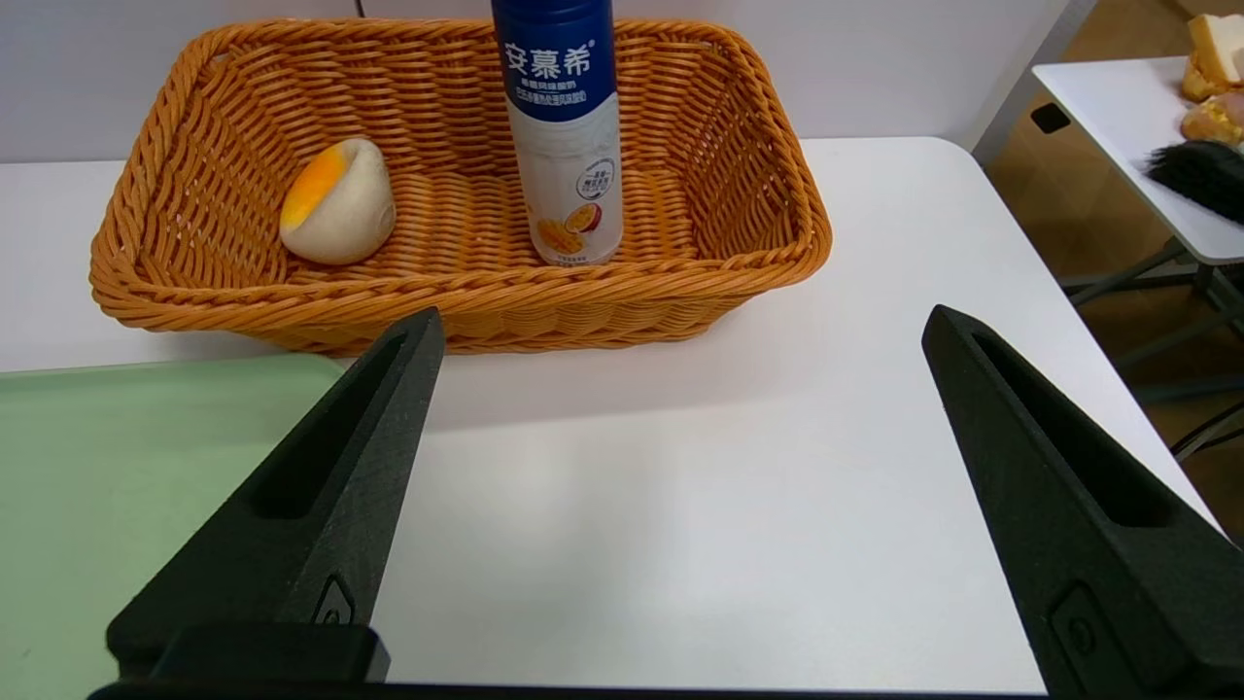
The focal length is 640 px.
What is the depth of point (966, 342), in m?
0.110
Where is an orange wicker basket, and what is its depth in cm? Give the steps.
Position in the image: (739, 262)
Edges: (115, 187), (816, 187)
Apparent span = 816 − 115 = 701 px
True span ≈ 30.1 cm
Depth = focal length × true span ÷ apparent span = 640 × 30.1 ÷ 701 = 27.5 cm
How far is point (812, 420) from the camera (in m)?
0.334
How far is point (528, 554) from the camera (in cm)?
28.1
